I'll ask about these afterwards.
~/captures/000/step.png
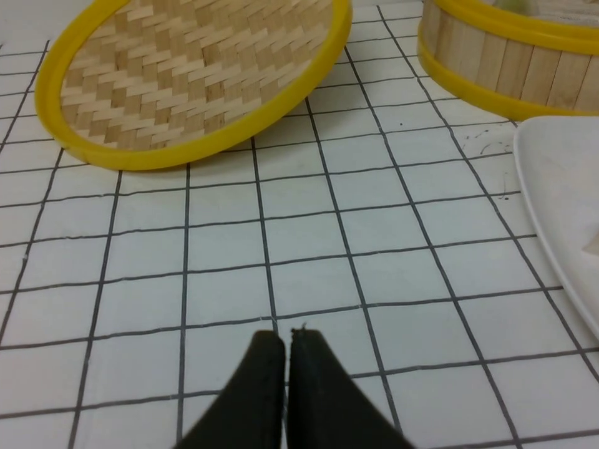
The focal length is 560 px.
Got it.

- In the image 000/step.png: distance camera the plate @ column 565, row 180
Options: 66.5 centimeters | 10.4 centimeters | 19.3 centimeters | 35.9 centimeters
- 35.9 centimeters
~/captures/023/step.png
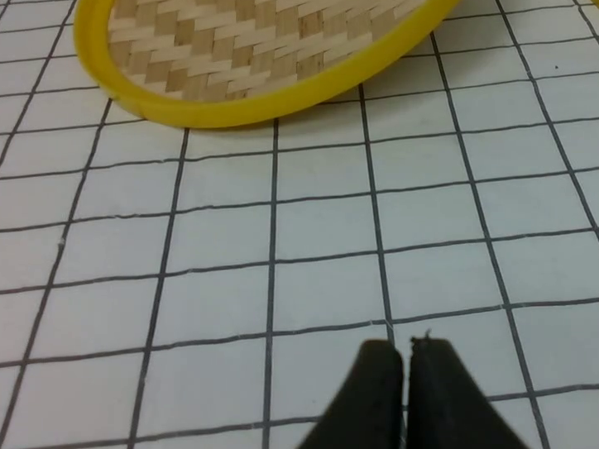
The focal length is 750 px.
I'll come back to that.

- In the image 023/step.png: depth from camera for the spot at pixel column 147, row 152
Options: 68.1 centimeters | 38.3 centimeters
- 38.3 centimeters
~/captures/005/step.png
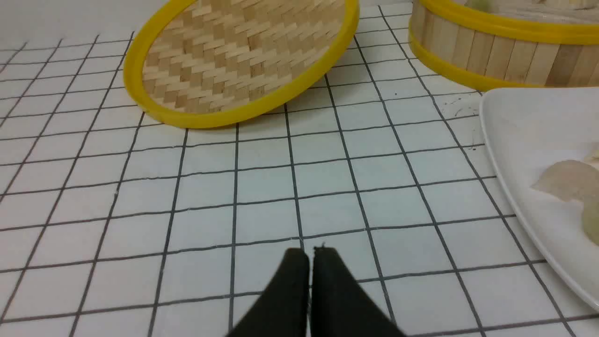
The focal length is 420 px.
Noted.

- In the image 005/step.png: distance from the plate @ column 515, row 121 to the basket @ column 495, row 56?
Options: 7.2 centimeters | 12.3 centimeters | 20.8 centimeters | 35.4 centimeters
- 7.2 centimeters
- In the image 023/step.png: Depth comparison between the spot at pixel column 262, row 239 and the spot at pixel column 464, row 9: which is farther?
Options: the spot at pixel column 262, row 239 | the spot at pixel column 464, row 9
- the spot at pixel column 464, row 9
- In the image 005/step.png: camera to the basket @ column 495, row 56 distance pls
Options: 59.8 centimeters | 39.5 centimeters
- 39.5 centimeters
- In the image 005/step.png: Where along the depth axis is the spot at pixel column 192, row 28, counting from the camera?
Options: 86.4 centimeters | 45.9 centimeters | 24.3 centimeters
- 45.9 centimeters
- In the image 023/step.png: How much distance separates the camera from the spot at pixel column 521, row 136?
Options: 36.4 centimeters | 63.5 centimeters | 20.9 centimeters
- 36.4 centimeters
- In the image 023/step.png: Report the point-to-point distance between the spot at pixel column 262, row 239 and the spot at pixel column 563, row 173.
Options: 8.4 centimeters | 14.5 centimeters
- 14.5 centimeters
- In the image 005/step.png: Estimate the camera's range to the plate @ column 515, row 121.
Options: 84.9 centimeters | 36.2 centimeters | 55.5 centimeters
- 36.2 centimeters
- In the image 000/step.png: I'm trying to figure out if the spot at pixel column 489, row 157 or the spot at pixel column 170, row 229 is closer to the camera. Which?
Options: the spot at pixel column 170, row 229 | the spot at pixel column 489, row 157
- the spot at pixel column 170, row 229
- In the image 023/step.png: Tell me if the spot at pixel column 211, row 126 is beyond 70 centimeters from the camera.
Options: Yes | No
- No
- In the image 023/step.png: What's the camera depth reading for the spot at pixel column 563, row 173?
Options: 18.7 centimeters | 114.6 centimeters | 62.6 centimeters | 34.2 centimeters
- 34.2 centimeters
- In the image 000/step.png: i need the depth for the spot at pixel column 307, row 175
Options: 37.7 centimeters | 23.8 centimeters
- 37.7 centimeters
